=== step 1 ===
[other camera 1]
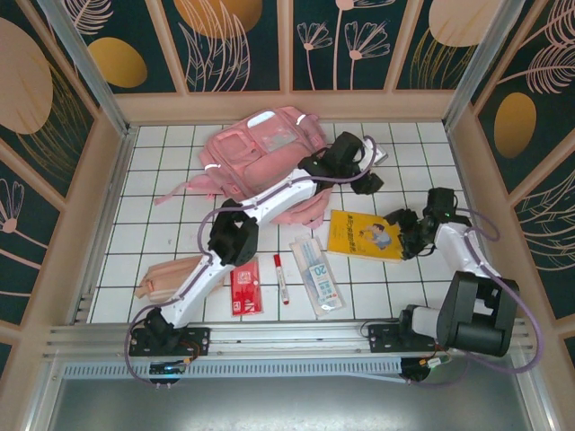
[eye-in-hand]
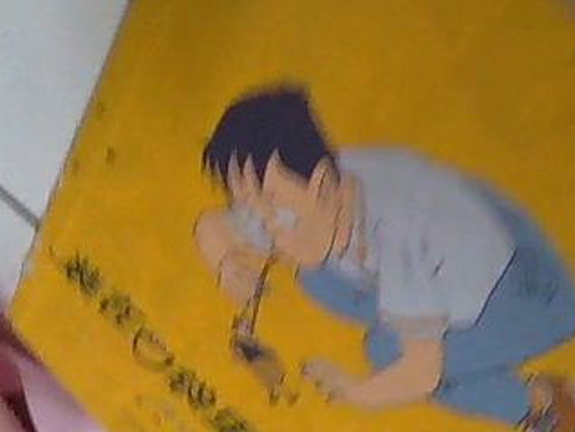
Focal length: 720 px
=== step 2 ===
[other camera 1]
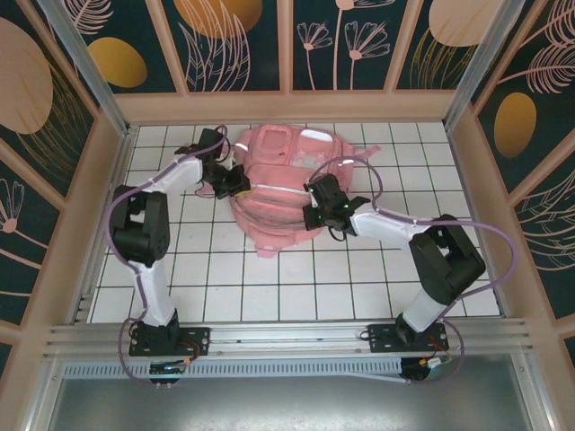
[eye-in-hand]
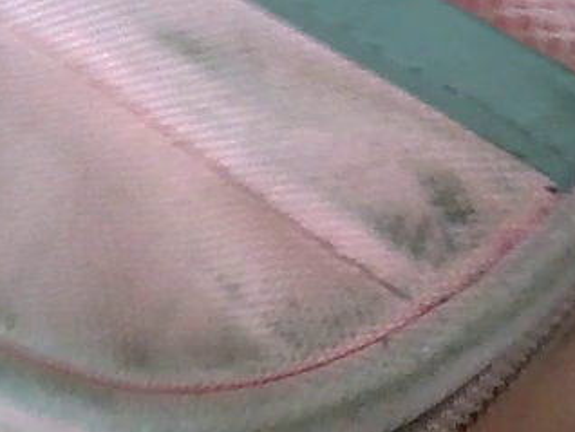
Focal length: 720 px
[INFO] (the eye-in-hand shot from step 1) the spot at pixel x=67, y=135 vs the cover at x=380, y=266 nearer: The cover at x=380, y=266.
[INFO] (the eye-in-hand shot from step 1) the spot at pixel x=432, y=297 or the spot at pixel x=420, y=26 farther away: The spot at pixel x=432, y=297.
